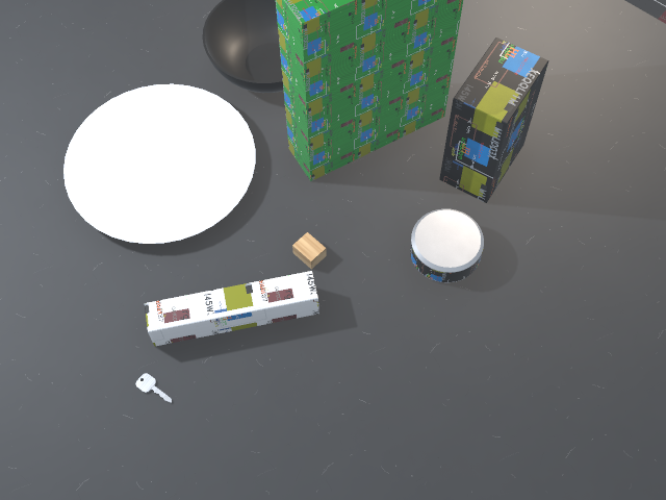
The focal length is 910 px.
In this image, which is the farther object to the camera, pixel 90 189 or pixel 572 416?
pixel 90 189

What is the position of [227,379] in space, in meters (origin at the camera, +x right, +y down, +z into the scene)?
(-0.118, 0.145, 1.021)

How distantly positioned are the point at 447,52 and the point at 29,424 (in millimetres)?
635

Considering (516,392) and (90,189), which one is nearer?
(516,392)

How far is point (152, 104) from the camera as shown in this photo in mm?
1190

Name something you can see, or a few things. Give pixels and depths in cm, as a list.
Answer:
- key (150, 385): 101.5 cm
- can (446, 245): 106.0 cm
- box (491, 119): 99.2 cm

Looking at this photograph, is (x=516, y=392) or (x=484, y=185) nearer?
(x=516, y=392)

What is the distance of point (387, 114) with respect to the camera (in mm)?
1112

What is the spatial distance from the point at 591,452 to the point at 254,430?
0.363 metres

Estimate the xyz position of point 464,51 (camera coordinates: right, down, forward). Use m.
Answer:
(0.179, -0.270, 1.243)

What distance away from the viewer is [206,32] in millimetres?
1189

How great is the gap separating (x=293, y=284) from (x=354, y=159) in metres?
0.212

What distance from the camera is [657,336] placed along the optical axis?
104.1 cm

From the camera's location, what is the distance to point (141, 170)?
3.778 feet

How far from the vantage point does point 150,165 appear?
1.155 m

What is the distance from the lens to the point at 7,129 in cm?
118.9

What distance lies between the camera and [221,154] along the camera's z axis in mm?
1159

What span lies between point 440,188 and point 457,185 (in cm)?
2.1
